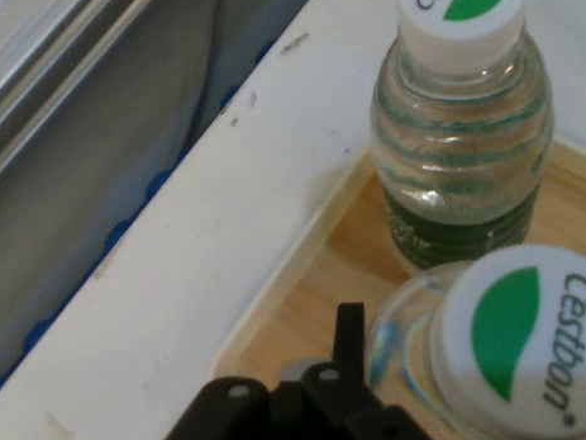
Prompt: Find the depth of the spot at (557, 199). Measure in cm.
Response: 36.4 cm

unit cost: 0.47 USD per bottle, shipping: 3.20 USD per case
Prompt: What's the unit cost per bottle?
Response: The unit cost is 0.47 USD per bottle.

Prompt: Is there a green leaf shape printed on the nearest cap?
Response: Yes, there is.

Prompt: Need depth of the cap at pixel (536, 342) from the camera. Measure in cm.
Response: 13.4 cm

Prompt: Of the spot at (486, 56) and the spot at (281, 355), which one is farther from the camera?
Response: The spot at (281, 355)

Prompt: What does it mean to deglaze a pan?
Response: Adding liquid to loosen the browned bits.

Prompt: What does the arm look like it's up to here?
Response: It seems to be reaching for one of the bottles, maybe to pick it up.

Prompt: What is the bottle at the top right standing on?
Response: It's standing in a shallow wooden tray.

Prompt: What depth does the camera see the spot at (271, 382) at? Measure in cm.
Response: 35.8 cm

